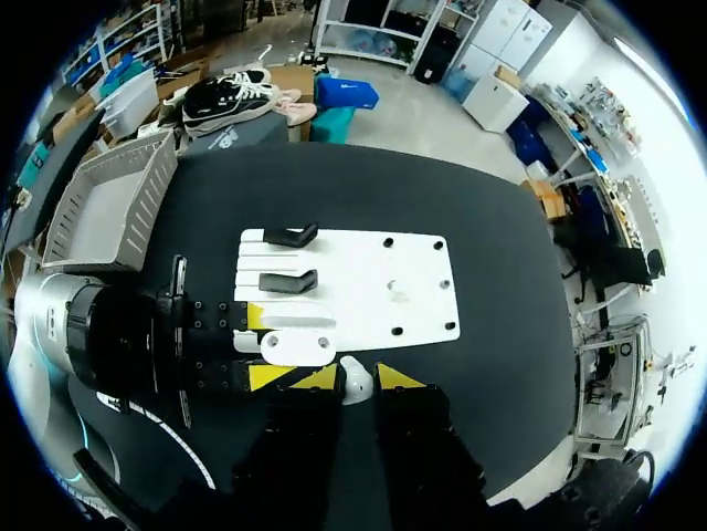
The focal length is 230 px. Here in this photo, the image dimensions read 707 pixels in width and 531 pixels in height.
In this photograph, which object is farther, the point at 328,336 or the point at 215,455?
the point at 215,455

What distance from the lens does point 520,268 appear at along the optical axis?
0.380m

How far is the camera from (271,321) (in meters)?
0.143

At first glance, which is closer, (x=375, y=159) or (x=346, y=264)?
(x=346, y=264)

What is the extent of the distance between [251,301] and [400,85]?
106.89 inches

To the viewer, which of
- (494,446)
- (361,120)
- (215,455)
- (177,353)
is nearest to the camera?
(177,353)

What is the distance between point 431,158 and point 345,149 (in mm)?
178

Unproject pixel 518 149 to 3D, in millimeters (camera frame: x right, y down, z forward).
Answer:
(1833, -1465, 1902)

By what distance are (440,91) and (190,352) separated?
10.558 ft

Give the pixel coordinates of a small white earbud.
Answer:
[355,386]

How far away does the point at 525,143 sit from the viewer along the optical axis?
1790 mm

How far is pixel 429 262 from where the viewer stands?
12.85 inches

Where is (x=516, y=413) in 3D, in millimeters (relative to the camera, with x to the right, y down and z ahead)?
(286, 245, 297)

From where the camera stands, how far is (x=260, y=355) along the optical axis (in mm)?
248

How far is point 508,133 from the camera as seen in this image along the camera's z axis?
203.7 centimetres

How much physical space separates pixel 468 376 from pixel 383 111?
6.684 feet

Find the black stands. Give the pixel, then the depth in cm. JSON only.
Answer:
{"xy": [286, 280], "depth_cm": 25.5}

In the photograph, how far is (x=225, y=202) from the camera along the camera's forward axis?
300 millimetres

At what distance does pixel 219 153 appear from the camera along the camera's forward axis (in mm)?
325
